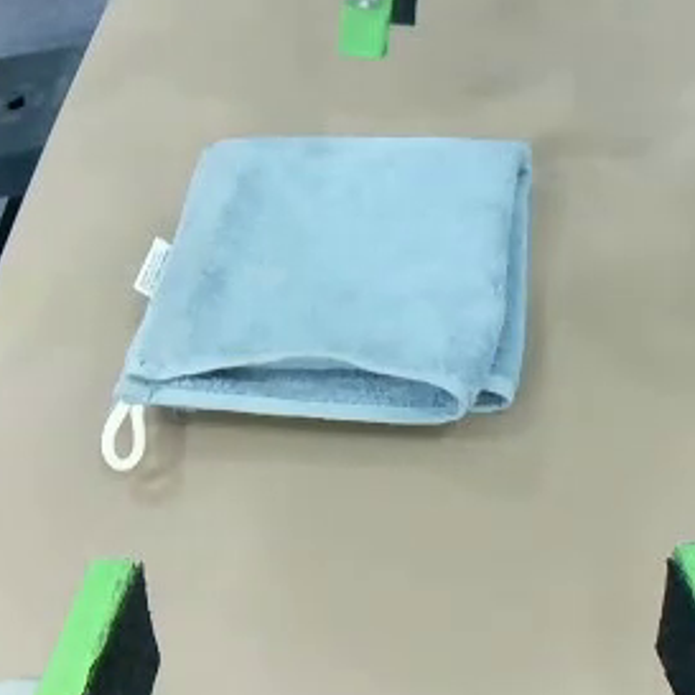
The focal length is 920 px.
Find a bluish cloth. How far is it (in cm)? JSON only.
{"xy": [344, 281], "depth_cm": 46.4}
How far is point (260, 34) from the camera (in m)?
0.61
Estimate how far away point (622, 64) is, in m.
0.55
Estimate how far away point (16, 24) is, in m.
2.33
